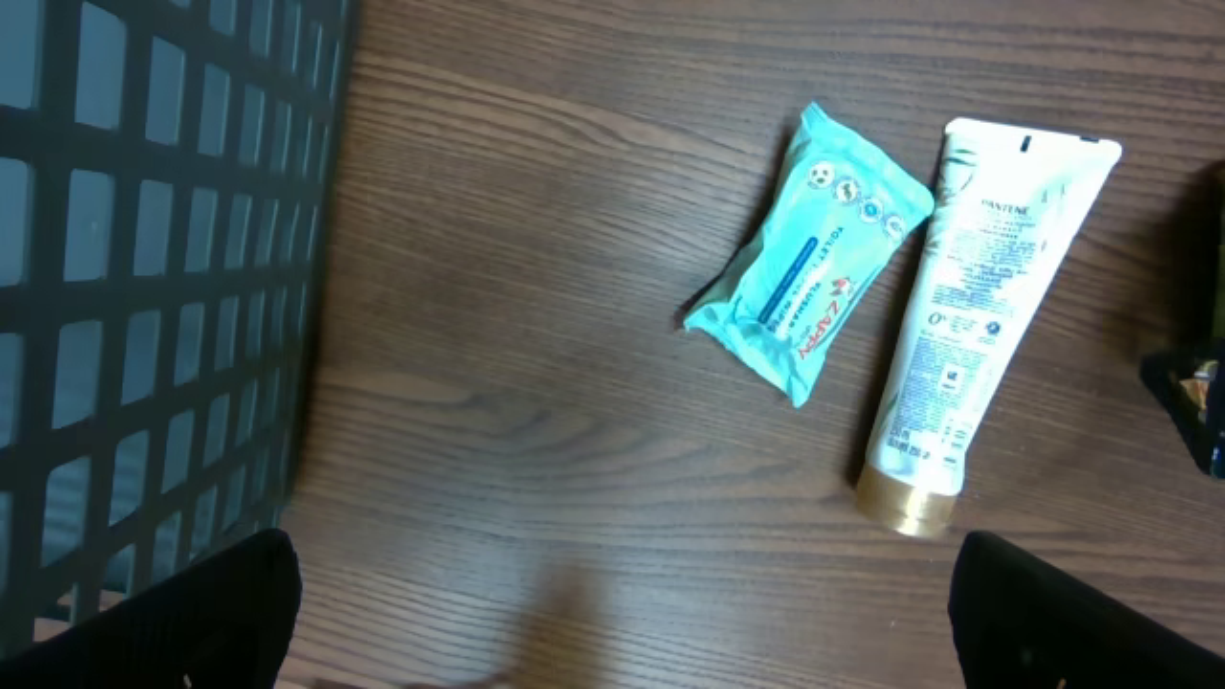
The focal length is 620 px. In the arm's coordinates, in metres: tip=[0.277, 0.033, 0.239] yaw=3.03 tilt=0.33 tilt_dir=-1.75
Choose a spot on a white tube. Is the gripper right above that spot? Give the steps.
White tube: at (1023, 175)
Going straight down, the gripper lands at: (604, 350)
Offset right in the image ≈ 0.215 m
Offset up in the image ≈ 0.096 m
Image right, in the arm's axes = (cos(yaw), sin(yaw)) = (cos(3.03), sin(3.03)) = (-0.994, 0.111)
Image up, in the arm's axes = (-sin(yaw), cos(yaw)) = (-0.111, -0.994)
Move = offset right × image right + offset up × image up = 0.215 × (-0.994, 0.111) + 0.096 × (-0.111, -0.994) = (-0.224, -0.072) m
New position = tip + move = (0.277, 0.033) + (-0.224, -0.072) = (0.053, -0.039) m
Length of the move = √((-0.224)² + (-0.072)²) = 0.235 m
Lined up (within 0.02 m)? 0.235 ≥ 0.02, so no
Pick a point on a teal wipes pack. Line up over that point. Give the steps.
Teal wipes pack: at (852, 203)
Going straight down, the gripper lands at: (604, 350)
Offset right in the image ≈ 0.121 m
Offset up in the image ≈ 0.078 m
Image right, in the arm's axes = (cos(yaw), sin(yaw)) = (cos(3.03), sin(3.03)) = (-0.994, 0.111)
Image up, in the arm's axes = (-sin(yaw), cos(yaw)) = (-0.111, -0.994)
Move = offset right × image right + offset up × image up = 0.121 × (-0.994, 0.111) + 0.078 × (-0.111, -0.994) = (-0.129, -0.064) m
New position = tip + move = (0.277, 0.033) + (-0.129, -0.064) = (0.148, -0.031) m
Length of the move = √((-0.129)² + (-0.064)²) = 0.144 m
Lined up before moving (within 0.02 m)? 0.144 ≥ 0.02, so no
